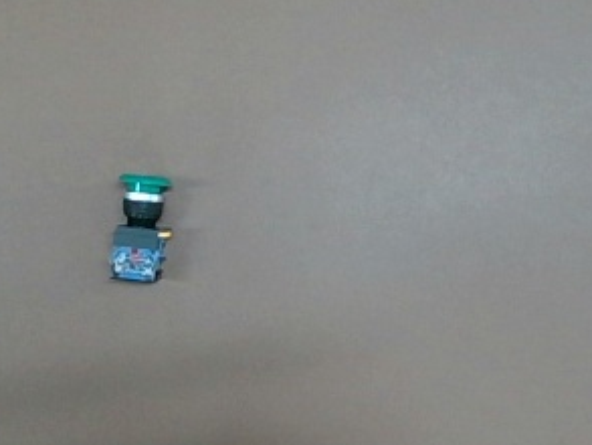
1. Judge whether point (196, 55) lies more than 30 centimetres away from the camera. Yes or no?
yes
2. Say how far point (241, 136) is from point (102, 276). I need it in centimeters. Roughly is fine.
about 15 centimetres
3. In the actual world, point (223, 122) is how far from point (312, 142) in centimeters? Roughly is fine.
about 7 centimetres
